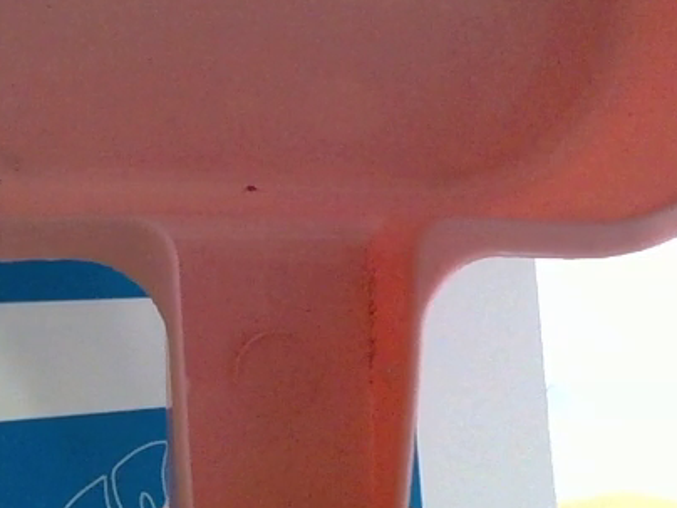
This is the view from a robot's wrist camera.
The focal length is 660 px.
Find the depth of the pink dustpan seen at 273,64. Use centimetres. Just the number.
10
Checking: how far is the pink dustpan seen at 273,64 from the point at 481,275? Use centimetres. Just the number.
74
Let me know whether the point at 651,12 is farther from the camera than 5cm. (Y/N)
Y
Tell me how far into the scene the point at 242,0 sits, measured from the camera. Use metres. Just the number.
0.09
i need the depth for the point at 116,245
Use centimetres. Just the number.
6
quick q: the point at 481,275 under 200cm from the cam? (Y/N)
Y
